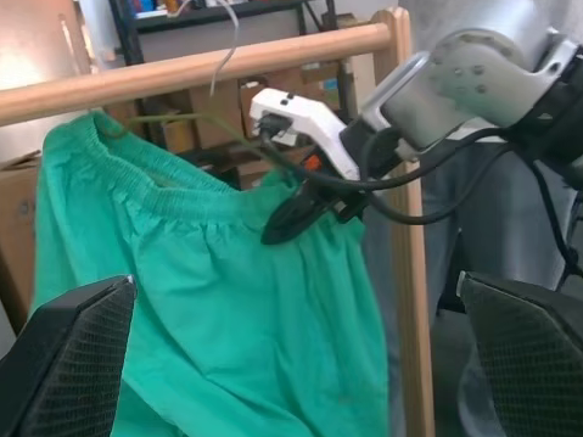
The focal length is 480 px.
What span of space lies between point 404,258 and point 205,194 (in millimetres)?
269

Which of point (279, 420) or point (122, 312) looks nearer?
point (122, 312)

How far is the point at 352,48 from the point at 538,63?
0.667 ft

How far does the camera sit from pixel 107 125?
0.402m

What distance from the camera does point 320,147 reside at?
0.363 m

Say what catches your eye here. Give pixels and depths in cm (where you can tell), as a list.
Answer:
- person [492,227]
- teal-green shorts [236,318]: 40.9 cm
- wooden rail [17,106]: 33.8 cm

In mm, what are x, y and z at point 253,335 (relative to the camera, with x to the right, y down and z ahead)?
(-33, 101, 410)

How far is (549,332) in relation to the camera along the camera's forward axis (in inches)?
3.04

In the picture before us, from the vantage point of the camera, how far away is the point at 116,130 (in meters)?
0.400

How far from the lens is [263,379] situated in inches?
15.99

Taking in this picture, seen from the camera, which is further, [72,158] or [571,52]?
[72,158]

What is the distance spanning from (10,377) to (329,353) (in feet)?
1.177

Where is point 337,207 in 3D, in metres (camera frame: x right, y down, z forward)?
(0.035, -0.008, 0.376)

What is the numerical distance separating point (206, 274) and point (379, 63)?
28.0 centimetres

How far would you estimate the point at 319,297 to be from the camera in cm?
39.7

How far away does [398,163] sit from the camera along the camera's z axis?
1.250 feet

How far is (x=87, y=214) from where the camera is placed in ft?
1.288

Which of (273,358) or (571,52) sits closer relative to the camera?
(571,52)
